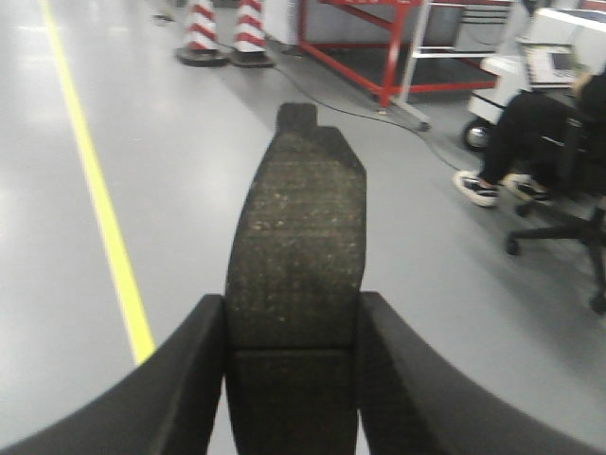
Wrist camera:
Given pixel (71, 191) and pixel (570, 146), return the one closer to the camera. pixel (570, 146)
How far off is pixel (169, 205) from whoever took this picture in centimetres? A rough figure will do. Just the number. 198
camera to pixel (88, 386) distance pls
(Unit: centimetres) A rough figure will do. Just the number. 122
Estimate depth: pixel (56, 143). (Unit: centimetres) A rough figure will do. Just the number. 231
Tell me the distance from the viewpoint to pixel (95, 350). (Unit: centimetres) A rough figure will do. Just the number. 132
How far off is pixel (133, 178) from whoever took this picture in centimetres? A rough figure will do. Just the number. 212
